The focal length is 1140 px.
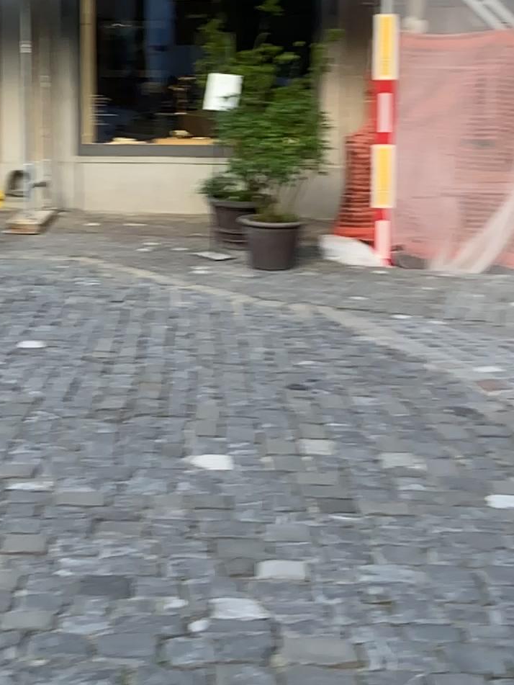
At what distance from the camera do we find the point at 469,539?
351 cm

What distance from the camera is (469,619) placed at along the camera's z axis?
9.73ft

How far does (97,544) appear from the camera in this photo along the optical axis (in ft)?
11.0

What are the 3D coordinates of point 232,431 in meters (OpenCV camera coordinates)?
(-0.10, 0.34, 4.55)

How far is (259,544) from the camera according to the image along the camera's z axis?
3.41 metres

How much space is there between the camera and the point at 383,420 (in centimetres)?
479

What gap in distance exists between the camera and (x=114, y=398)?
193 inches

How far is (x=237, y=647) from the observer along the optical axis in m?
2.76

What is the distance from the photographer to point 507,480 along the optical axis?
13.4 ft

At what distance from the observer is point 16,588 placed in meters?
3.01
